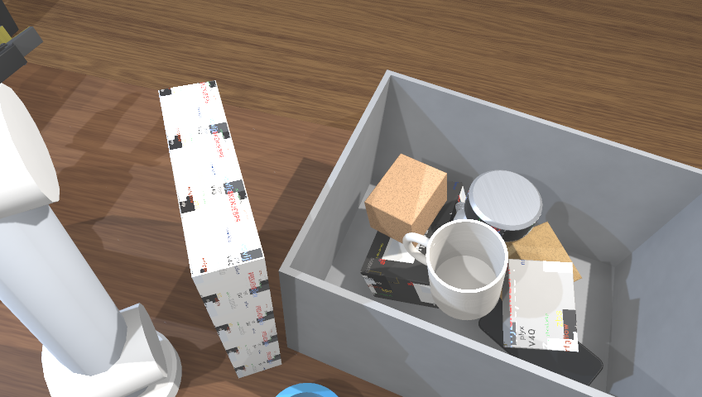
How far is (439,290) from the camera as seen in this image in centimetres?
49.2

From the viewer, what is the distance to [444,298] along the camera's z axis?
0.504 meters

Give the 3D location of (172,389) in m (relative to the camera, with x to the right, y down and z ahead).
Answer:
(-0.204, 0.218, 0.547)

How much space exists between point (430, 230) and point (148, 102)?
544mm

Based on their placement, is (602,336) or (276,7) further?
(276,7)

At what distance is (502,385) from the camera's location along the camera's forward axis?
439 mm

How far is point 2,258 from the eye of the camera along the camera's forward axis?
335mm

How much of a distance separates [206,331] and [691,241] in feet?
1.921

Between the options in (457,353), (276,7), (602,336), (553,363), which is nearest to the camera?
(457,353)

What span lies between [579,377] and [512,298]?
15.8 cm

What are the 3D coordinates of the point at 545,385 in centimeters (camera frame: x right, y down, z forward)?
(16.3, 15.7, 40.2)

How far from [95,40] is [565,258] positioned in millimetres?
1999

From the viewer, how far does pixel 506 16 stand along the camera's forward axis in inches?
87.79

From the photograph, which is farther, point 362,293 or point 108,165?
point 108,165

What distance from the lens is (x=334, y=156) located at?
2.599 ft

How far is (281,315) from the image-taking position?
2.072ft

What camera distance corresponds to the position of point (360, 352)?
1.697 ft

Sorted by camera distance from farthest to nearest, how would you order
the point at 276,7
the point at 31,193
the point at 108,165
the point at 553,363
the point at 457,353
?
the point at 276,7 → the point at 108,165 → the point at 553,363 → the point at 457,353 → the point at 31,193

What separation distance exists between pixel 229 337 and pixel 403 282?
0.729 feet

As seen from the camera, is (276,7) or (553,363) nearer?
(553,363)

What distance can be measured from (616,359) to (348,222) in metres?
0.389

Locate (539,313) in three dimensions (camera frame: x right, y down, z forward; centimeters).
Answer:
(20.0, 12.3, 50.9)

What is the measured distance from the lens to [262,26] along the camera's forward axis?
205.6cm
